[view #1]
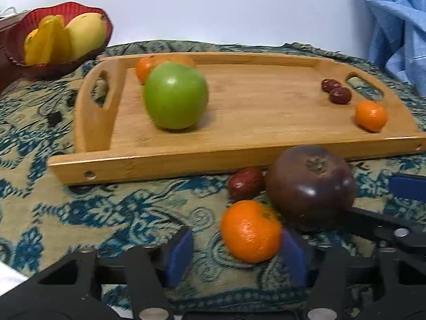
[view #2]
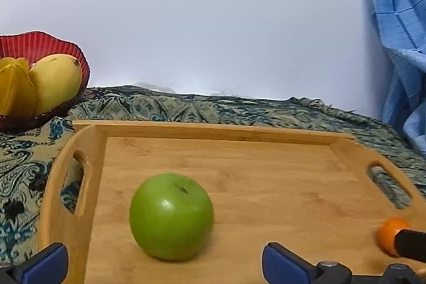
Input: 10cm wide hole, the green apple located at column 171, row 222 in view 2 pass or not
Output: yes
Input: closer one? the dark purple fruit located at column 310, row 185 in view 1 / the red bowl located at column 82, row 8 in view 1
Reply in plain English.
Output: The dark purple fruit is nearer.
